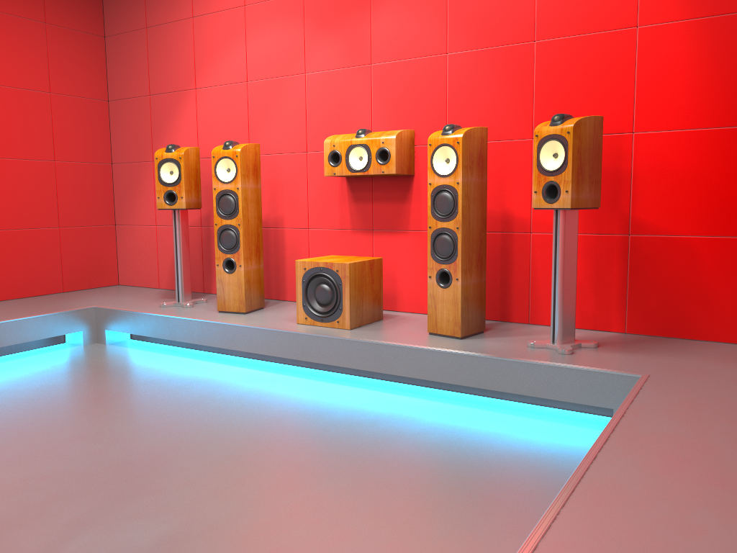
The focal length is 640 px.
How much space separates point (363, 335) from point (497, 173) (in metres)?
1.17

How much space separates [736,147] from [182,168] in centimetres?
309

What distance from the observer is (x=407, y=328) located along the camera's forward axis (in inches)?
135

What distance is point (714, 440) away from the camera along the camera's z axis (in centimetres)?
181

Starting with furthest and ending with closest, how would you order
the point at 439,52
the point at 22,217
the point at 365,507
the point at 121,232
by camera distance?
the point at 121,232 → the point at 22,217 → the point at 439,52 → the point at 365,507

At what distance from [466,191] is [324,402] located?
3.96ft

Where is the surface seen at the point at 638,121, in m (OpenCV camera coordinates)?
(1.32, -0.76, 3.11)

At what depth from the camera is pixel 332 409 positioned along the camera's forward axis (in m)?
2.88

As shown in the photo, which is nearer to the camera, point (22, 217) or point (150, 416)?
point (150, 416)

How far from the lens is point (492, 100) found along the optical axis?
3483 millimetres

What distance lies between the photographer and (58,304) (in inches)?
172

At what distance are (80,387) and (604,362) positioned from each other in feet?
8.36

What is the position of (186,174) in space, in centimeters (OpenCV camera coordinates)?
(-117, -65, 410)

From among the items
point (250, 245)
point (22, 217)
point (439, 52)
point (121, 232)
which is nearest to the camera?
point (439, 52)

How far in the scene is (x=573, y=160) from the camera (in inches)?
108

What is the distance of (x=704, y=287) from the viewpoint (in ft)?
9.96

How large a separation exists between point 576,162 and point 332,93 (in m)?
1.82

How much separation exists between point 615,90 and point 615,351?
1287mm

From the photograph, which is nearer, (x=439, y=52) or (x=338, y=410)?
(x=338, y=410)

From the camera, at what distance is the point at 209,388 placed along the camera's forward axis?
10.6 feet

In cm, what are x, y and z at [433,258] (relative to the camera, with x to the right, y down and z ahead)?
(33, -9, 320)

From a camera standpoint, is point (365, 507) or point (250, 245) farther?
point (250, 245)

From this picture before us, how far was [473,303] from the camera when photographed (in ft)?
10.5
